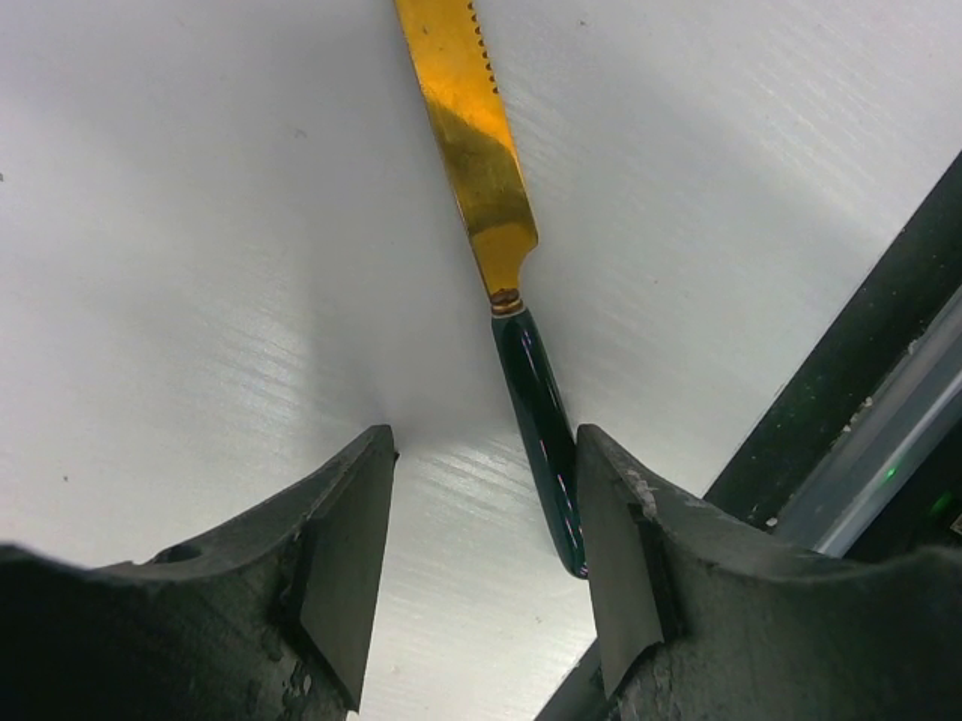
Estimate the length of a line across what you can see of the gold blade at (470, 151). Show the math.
Actual size ≈ 1.5 cm
Endpoints: (443, 159), (511, 139)
Size in pixels = √((511 − 443)² + (159 − 139)²) = 71 px
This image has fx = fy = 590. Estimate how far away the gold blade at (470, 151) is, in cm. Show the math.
Depth = focal length × actual size / size in pixels = 590 × 1.5 / 71 = 12.5 cm
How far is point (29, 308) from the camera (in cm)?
12.7
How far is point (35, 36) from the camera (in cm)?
11.0
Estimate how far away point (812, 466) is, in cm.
18.2
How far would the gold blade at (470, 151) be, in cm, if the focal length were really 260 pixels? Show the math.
Depth = focal length × actual size / size in pixels = 260 × 1.5 / 71 = 5.5 cm
